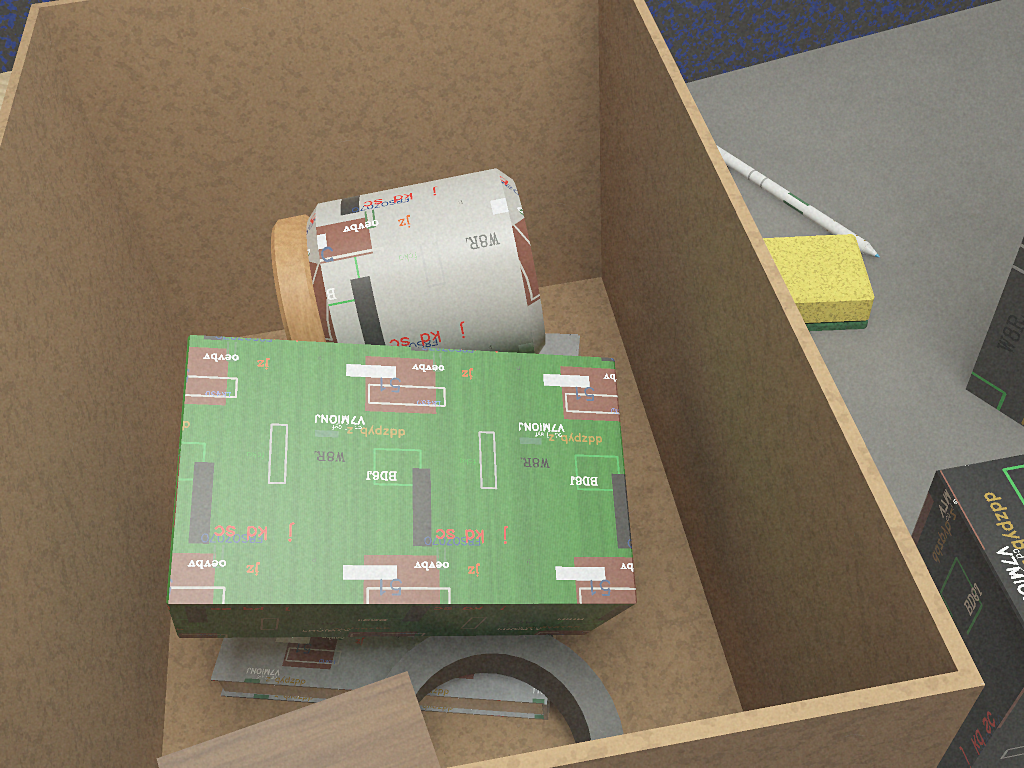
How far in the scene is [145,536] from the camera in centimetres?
48.6

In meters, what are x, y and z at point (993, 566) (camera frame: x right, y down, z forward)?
(0.163, 0.062, 0.355)

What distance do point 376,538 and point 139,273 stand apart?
0.257 m

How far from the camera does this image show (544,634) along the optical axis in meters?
0.435

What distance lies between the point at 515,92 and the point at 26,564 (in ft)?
1.057

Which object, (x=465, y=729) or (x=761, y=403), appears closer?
(x=761, y=403)

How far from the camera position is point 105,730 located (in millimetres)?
399

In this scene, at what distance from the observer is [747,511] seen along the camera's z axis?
387 mm

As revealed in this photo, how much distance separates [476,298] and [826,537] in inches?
6.79

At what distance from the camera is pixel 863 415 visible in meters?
0.557

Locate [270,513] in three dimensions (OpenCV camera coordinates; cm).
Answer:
(-8.4, 4.5, 36.5)

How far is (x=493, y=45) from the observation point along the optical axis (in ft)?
1.683

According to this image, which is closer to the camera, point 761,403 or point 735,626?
point 761,403

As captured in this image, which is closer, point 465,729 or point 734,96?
point 465,729

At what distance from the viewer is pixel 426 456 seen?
38.7 cm

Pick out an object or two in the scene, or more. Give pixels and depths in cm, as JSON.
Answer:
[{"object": "pen", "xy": [793, 201], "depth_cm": 66.7}, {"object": "jar", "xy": [413, 268], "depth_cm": 41.3}]

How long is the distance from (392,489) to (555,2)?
10.25 inches

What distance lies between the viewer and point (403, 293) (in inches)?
16.27
